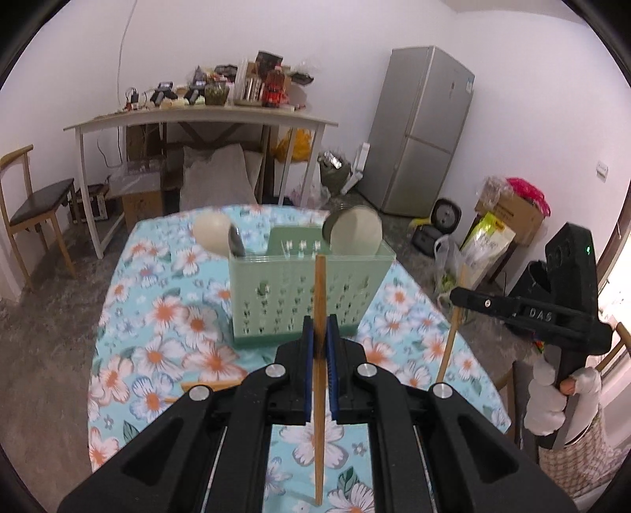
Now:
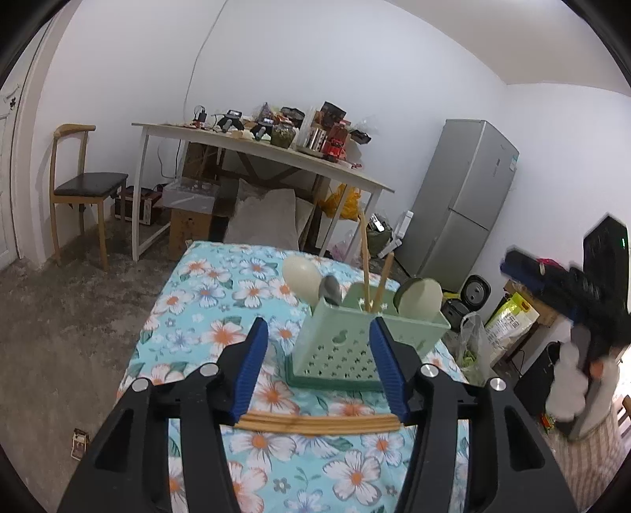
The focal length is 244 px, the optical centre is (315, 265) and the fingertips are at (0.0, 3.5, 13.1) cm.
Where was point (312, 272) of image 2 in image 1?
[223, 226]
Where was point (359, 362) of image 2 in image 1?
[297, 312]
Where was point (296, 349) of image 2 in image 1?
[232, 309]
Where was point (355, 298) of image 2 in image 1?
[280, 244]
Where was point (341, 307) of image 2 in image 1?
[254, 258]
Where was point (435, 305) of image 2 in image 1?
[375, 236]
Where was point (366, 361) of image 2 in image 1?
[306, 309]
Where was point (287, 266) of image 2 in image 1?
[201, 226]
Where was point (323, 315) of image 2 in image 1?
[234, 270]
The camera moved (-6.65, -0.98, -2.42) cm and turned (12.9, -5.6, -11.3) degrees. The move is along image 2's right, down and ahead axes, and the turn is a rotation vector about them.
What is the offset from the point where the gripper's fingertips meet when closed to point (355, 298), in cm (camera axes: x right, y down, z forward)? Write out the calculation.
In image 1: (280, 244)
Lens distortion: small
Without the rotation = (280, 244) rotated by (-12.9, 5.6, 11.3) degrees = (303, 295)
Disparity in x = 303 - 355 = -52 px
Pixels from centre = 303 - 315 = -12 px
Depth = (focal length * move right - pixels from centre * move ahead) / disparity = (244 * (-6.65) - (-12) * (-2.42)) / (-52) = (-1622.6 - 29.04) / (-52) = -1651.64 / (-52) = 31.8 cm
Right of the camera ≈ 5.3 cm
Down from the camera ≈ 4.4 cm
Offset = (right, down, depth) - fingertips = (5.3, 4.4, 31.8) - (0.0, 3.5, 13.1) = (5.3, 0.9, 18.7) cm
Between the fingers? no
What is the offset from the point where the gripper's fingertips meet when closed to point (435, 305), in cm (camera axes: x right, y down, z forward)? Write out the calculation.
In image 1: (375, 236)
Lens distortion: too large to triangulate
Estimated depth ≈ 30.6 cm
Right of the camera ≈ 16.7 cm
Down from the camera ≈ 5.5 cm
Offset = (right, down, depth) - fingertips = (16.7, 5.5, 30.6) - (0.0, 3.5, 13.1) = (16.7, 2.0, 17.5) cm
Between the fingers? no
